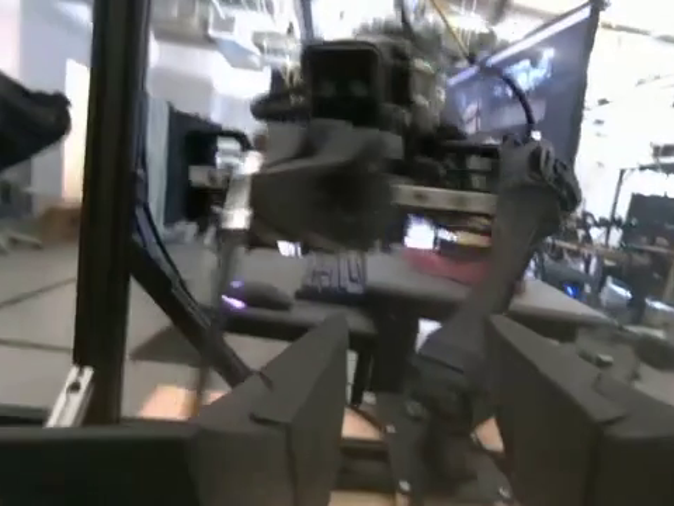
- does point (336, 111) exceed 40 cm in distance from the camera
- no
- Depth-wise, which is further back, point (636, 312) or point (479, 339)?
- Of point (636, 312) and point (479, 339), the one with the larger depth is point (636, 312).
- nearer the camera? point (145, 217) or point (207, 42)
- Point (145, 217) and point (207, 42) differ in depth, and the closer of them is point (145, 217).
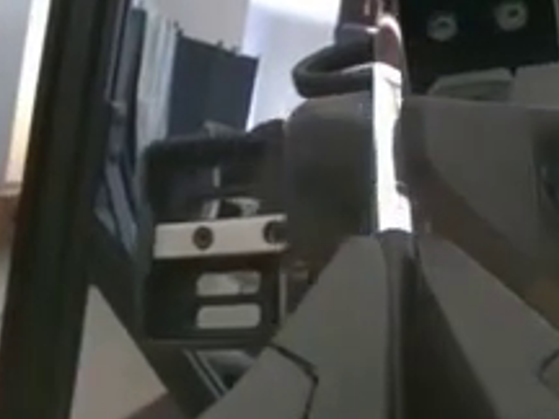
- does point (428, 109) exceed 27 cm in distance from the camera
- no
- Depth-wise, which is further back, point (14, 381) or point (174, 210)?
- Of point (14, 381) and point (174, 210), the one with the larger depth is point (14, 381).
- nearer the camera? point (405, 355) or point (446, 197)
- Point (405, 355) and point (446, 197) differ in depth, and the closer of them is point (405, 355).
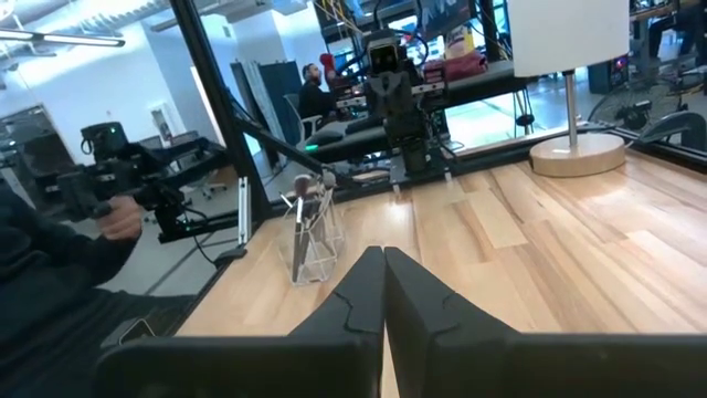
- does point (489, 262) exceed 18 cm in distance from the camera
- yes
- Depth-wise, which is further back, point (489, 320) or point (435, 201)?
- Of point (489, 320) and point (435, 201), the one with the larger depth is point (435, 201).
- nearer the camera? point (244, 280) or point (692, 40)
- Point (244, 280) and point (692, 40) differ in depth, and the closer of them is point (244, 280).
